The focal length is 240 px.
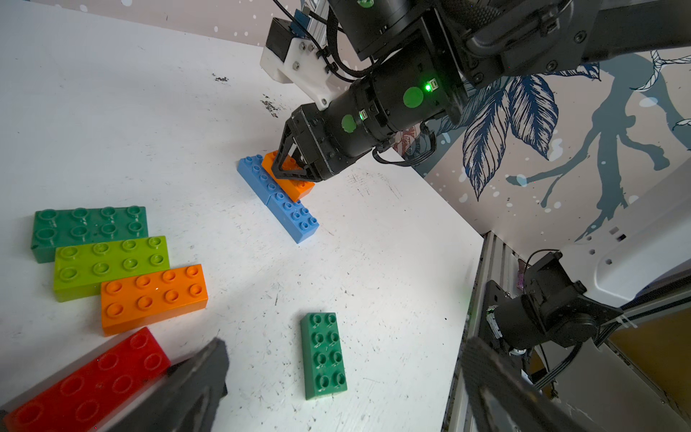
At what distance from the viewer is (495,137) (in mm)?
566

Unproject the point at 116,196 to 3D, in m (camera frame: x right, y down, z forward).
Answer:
(-0.216, -0.013, 0.230)

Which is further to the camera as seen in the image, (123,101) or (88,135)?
(123,101)

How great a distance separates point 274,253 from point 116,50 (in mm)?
368

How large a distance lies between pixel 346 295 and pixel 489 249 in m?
0.44

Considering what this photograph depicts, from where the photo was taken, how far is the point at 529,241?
1.996ft

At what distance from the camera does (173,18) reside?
0.47 metres

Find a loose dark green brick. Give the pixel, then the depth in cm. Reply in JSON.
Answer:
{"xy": [323, 354], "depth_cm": 21.6}

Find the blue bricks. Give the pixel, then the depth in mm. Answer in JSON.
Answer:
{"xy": [278, 202], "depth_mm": 304}

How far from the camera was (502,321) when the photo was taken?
0.38 meters

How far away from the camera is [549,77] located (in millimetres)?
477

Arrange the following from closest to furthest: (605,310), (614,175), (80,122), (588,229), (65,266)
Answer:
1. (65,266)
2. (80,122)
3. (605,310)
4. (614,175)
5. (588,229)

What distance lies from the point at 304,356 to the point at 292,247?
115mm

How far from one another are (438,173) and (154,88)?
0.62 metres

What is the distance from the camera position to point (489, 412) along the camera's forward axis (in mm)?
81

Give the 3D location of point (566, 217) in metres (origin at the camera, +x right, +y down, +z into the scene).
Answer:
(0.504, 0.015, 0.548)

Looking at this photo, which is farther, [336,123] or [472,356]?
[336,123]

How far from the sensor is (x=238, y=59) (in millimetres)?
514

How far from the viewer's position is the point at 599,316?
0.993 ft
